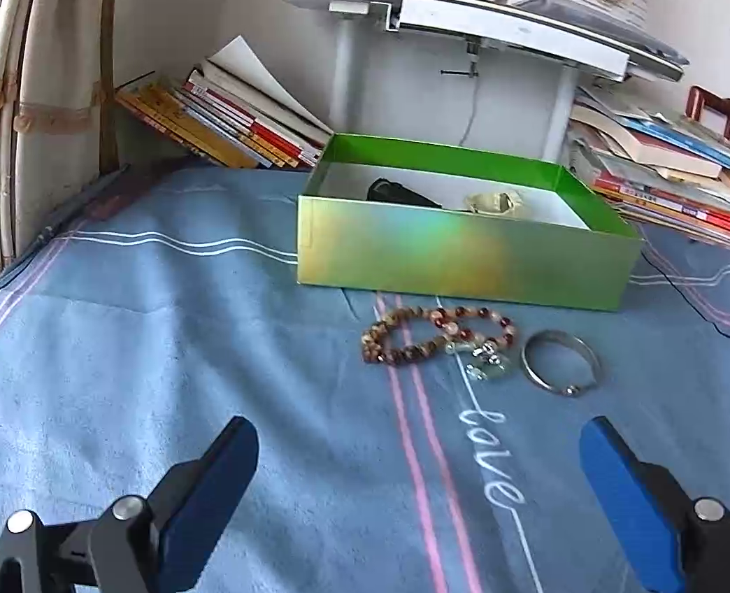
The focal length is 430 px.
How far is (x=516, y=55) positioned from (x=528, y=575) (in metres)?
0.695

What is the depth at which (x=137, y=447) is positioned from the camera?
0.196 metres

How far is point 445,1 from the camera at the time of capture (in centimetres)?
32.2

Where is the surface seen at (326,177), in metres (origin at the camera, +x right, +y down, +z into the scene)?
(-0.041, -0.124, 0.435)

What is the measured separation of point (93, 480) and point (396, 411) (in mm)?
173

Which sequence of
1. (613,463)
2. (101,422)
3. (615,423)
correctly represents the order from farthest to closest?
(615,423), (101,422), (613,463)

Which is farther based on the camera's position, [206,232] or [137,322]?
[206,232]

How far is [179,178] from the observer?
0.494 metres

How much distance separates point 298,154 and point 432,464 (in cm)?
44.1

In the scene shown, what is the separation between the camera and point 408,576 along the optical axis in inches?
6.07

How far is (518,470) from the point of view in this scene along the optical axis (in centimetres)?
20.3

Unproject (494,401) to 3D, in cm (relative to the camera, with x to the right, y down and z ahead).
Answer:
(7.6, 6.3, 24.4)

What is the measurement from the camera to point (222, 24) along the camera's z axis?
0.546 metres

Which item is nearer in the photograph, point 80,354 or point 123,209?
point 80,354

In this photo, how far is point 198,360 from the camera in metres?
0.251

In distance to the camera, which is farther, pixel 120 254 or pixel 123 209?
pixel 123 209

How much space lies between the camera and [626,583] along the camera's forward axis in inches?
5.57

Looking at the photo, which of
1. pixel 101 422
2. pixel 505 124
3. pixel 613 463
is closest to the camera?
pixel 613 463

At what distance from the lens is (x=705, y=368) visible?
0.898 feet

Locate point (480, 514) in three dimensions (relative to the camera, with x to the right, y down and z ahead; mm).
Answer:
(52, 104, 181)

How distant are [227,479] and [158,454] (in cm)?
13.2

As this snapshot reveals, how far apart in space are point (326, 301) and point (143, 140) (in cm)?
41.6

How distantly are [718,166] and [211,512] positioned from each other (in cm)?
67.9
